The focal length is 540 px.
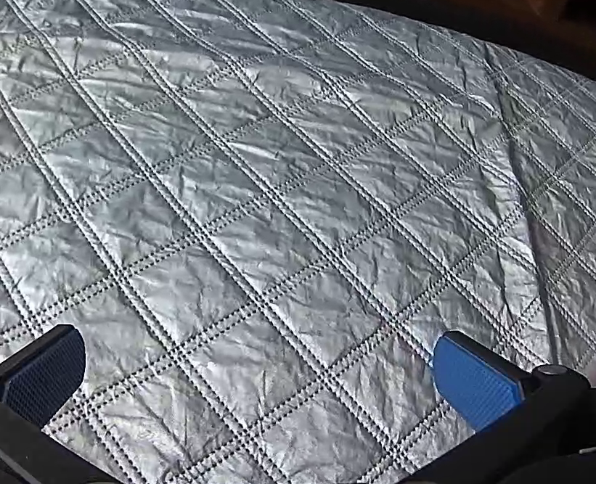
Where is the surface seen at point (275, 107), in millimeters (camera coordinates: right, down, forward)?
(-15, -93, 367)

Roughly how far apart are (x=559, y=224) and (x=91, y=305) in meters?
0.316

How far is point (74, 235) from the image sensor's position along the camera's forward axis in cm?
27.7

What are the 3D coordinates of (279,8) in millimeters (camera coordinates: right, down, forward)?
(-14, -198, 434)

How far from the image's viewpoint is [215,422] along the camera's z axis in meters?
0.241

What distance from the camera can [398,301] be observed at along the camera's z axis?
301 mm

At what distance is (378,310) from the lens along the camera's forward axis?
29.6 cm

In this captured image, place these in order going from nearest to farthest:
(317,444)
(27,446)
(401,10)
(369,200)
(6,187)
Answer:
(27,446) → (317,444) → (6,187) → (369,200) → (401,10)

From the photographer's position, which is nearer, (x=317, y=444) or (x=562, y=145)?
(x=317, y=444)

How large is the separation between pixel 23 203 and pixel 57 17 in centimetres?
18.4

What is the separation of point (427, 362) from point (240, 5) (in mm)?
321

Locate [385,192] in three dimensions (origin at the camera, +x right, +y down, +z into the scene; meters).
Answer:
(0.056, -0.031, 0.345)

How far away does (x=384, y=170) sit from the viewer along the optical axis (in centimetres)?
35.5

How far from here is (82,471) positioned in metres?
0.066

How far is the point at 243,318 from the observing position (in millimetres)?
275

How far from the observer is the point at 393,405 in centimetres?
26.6

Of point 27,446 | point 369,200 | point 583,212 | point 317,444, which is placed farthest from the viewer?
point 583,212

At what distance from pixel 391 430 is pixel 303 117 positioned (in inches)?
8.45

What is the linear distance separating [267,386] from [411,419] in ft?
0.246

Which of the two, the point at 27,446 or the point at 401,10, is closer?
the point at 27,446

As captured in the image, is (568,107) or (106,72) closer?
(106,72)

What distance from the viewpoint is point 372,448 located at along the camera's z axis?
25.0 centimetres

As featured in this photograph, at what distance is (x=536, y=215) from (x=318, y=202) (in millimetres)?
164
